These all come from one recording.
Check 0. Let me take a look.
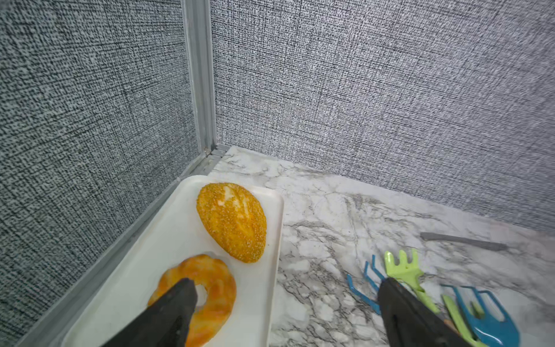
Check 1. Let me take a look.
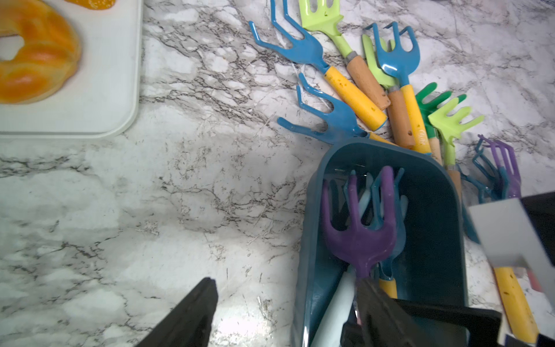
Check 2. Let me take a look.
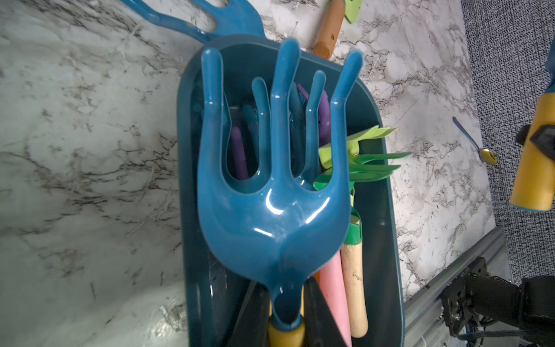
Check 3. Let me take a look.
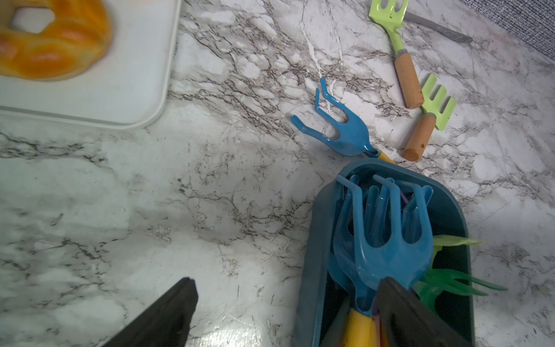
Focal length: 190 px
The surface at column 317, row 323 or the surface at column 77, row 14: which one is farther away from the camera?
the surface at column 77, row 14

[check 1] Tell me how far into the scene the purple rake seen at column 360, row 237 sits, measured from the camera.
20.4 cm

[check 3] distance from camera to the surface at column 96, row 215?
16.2 cm

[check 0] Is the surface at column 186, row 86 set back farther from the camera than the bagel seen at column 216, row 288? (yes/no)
yes

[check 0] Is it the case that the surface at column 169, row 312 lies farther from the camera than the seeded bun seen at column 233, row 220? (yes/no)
no

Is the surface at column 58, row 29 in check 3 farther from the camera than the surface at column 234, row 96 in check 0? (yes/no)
no

